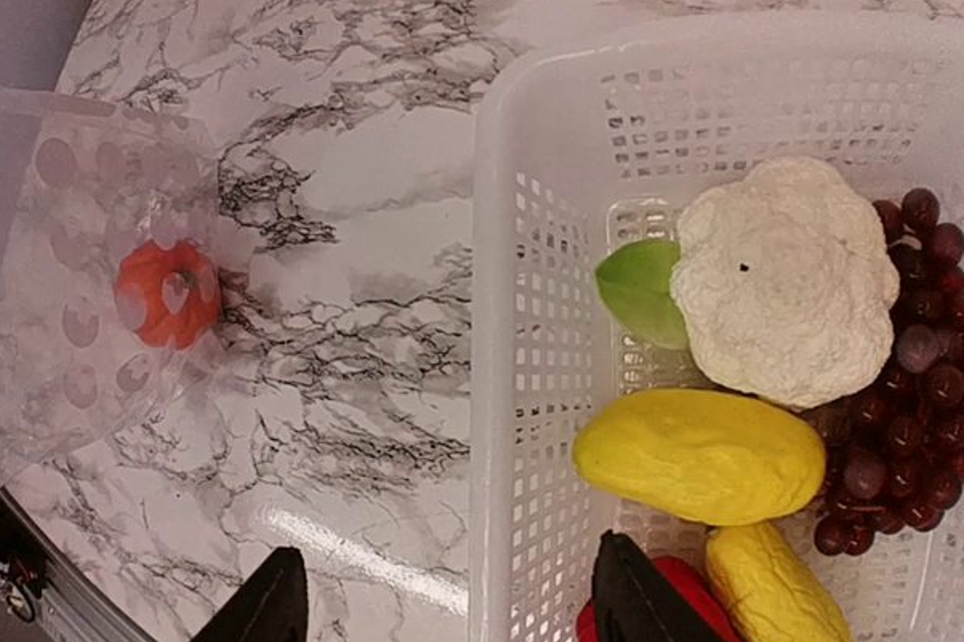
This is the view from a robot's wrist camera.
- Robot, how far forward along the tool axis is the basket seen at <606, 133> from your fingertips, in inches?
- 7.5 inches.
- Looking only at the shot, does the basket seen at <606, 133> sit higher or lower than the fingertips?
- Higher.
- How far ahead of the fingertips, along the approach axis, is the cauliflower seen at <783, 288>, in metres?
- 0.105 metres.
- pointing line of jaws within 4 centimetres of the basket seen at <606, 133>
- Nope.
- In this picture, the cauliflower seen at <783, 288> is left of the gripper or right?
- Right.
